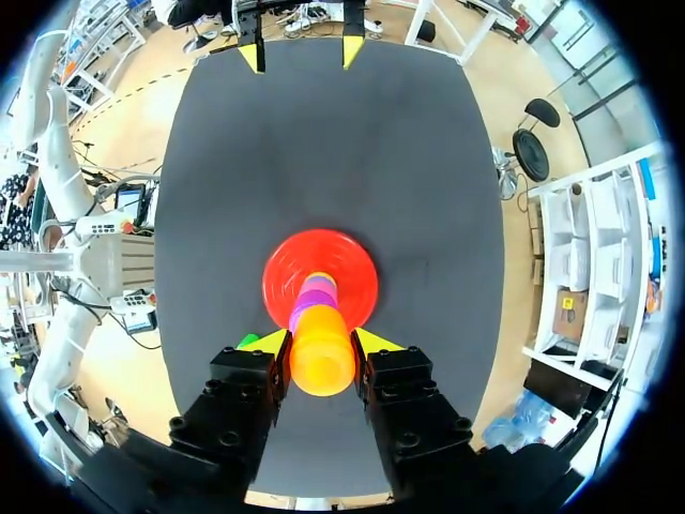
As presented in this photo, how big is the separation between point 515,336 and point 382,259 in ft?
4.773

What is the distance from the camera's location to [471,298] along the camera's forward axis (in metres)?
0.335

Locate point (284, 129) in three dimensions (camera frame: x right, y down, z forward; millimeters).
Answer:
(-79, -211, 349)

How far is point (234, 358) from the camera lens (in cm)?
8.0

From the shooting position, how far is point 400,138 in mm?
348

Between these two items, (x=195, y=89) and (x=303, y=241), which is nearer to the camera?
(x=303, y=241)

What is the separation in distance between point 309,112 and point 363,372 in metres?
0.400

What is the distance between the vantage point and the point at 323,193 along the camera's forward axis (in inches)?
13.56

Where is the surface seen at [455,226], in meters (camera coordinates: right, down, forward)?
(0.213, -0.040, 0.340)

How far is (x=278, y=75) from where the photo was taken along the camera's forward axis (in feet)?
1.160

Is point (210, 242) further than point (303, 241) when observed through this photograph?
Yes

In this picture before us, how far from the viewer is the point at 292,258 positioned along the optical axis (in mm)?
317

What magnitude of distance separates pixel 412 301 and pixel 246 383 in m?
0.313

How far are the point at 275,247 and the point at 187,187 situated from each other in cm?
20.9

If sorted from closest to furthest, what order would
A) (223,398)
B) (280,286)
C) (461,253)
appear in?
1. (223,398)
2. (280,286)
3. (461,253)

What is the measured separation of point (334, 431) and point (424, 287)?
314mm

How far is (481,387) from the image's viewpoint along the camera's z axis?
0.326 metres

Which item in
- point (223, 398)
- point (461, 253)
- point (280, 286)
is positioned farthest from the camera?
point (461, 253)

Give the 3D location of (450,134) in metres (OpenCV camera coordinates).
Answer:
(0.230, -0.222, 0.347)

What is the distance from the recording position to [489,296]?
33.4 cm

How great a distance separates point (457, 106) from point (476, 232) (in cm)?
27.4

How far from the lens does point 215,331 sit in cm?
33.5

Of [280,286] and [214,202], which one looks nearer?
[280,286]
